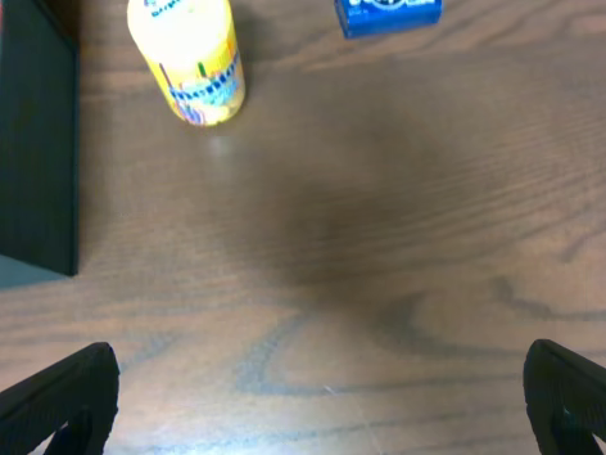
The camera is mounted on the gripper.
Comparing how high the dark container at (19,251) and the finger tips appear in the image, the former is higher.
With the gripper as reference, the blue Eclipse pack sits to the right.
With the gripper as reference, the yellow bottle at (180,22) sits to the left.
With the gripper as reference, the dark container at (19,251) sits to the left.
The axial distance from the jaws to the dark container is 11.3 centimeters.
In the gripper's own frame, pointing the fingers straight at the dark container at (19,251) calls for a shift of 15.2 centimeters left and 3.1 centimeters down.
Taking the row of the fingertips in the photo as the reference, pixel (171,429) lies below it.
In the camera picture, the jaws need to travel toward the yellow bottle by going up.
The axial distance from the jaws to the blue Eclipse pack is 27.9 centimeters.
